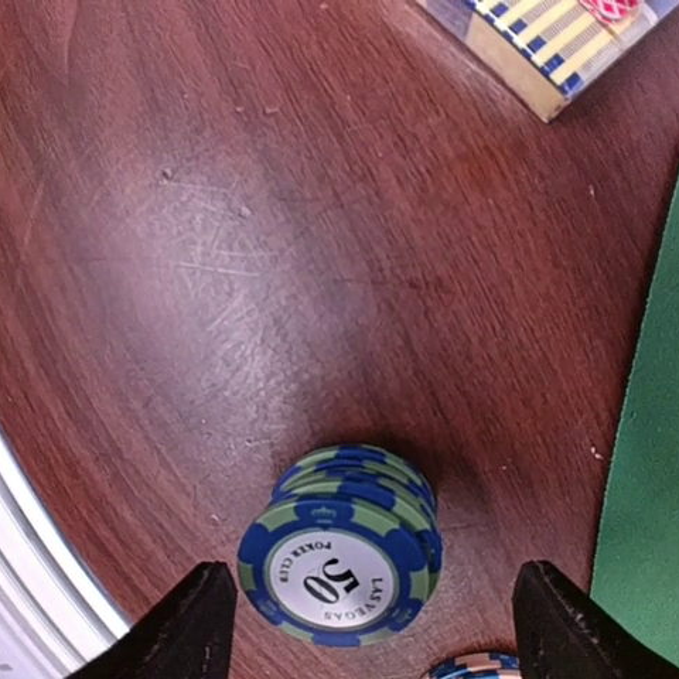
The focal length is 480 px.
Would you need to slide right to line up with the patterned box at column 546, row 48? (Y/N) Y
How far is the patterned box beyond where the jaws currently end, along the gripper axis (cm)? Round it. 3
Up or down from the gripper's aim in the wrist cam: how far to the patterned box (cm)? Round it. up by 11
